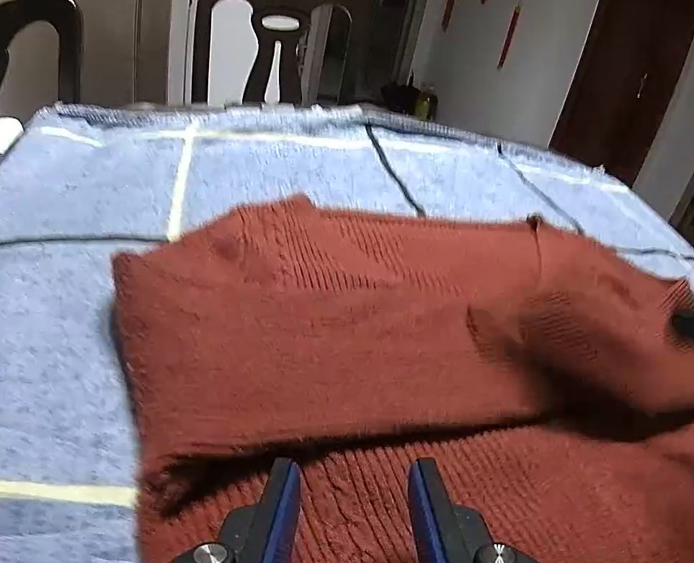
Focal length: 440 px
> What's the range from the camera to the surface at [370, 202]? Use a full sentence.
Relative to the camera, the surface at [370, 202] sits at a depth of 32.0 cm.
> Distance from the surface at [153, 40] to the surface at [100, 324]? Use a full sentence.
The distance of the surface at [100, 324] from the surface at [153, 40] is about 93.0 cm.
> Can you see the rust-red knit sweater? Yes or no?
Yes
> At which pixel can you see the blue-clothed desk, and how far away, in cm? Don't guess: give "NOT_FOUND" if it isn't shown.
[19, 307], 18.1 cm
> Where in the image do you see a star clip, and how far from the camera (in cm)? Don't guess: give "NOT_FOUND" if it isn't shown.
NOT_FOUND
